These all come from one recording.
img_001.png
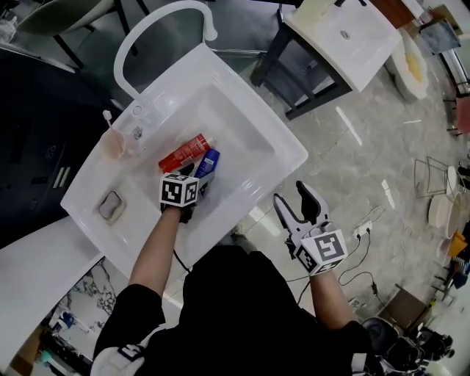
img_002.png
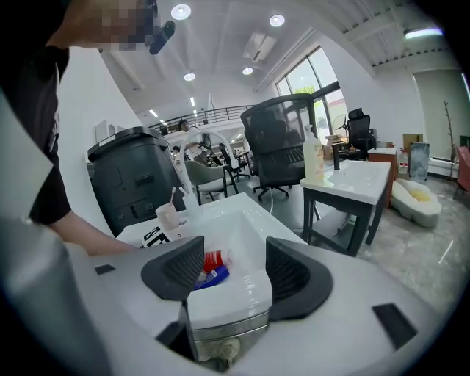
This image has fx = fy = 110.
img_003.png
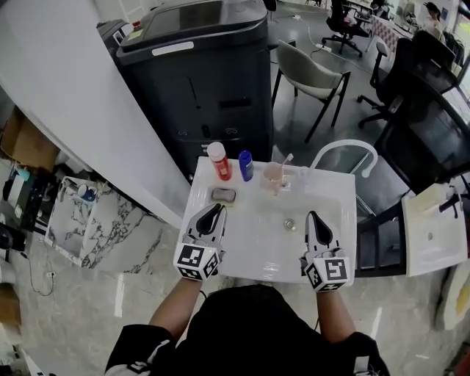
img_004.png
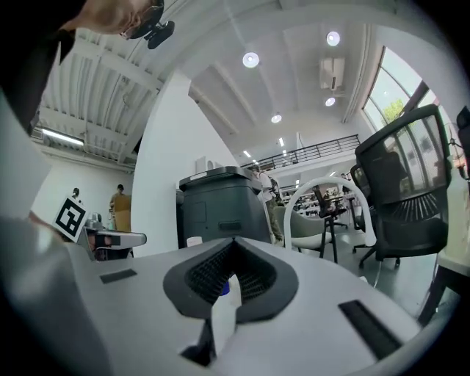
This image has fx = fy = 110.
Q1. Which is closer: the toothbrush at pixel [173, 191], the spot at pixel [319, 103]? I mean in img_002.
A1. the toothbrush at pixel [173, 191]

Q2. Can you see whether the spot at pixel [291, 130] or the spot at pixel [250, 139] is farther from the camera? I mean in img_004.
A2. the spot at pixel [250, 139]

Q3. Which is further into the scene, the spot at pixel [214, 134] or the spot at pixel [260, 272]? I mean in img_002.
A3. the spot at pixel [214, 134]

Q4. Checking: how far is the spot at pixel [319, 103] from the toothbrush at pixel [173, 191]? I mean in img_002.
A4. approximately 540.3 centimetres

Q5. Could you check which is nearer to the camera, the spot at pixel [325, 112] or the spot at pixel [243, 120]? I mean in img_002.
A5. the spot at pixel [243, 120]

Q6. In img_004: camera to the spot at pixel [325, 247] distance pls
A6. approximately 67.8 centimetres

